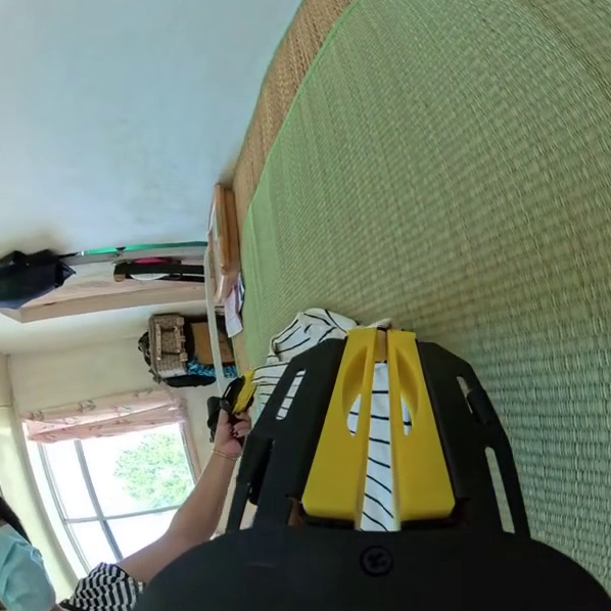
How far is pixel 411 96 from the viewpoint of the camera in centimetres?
19.1

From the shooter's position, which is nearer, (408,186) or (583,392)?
(583,392)

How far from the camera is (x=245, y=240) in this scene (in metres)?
0.812

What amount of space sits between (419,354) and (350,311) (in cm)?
19.6

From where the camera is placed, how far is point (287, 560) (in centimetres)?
4.1

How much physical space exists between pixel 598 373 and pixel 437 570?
0.387 ft

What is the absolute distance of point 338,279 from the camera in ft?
1.022

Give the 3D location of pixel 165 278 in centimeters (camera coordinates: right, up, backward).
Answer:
(-74.0, 15.1, -146.0)

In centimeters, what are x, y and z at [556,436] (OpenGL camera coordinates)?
(12.3, -6.5, -9.6)

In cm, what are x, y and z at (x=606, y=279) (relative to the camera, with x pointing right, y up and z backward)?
(12.5, 1.6, -7.7)

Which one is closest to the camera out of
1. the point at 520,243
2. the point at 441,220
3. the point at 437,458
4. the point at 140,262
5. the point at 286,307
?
the point at 437,458

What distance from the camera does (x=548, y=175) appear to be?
10.0 centimetres

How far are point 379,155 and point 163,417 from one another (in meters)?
3.270

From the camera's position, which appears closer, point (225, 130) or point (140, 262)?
point (225, 130)

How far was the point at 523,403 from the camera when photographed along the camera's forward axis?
0.384 ft

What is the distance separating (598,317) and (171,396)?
335.9cm

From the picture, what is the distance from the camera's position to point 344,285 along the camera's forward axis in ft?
0.984

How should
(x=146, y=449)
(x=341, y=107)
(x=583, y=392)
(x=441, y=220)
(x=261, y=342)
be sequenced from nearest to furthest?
(x=583, y=392)
(x=441, y=220)
(x=341, y=107)
(x=261, y=342)
(x=146, y=449)

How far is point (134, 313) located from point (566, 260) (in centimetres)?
267.6

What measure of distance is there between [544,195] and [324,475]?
0.155 meters

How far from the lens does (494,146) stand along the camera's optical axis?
129 millimetres

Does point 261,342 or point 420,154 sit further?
point 261,342

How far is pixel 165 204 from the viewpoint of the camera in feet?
3.490
